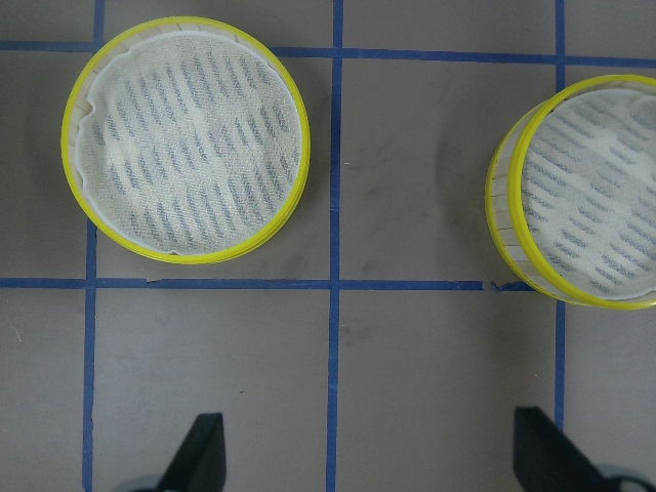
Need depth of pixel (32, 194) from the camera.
47 cm.

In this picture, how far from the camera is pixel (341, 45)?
49 cm.

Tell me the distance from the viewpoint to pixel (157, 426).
48 cm.

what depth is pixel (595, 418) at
50 cm.

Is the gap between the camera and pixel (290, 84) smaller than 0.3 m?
No.

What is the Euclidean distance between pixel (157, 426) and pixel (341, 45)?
43 cm.

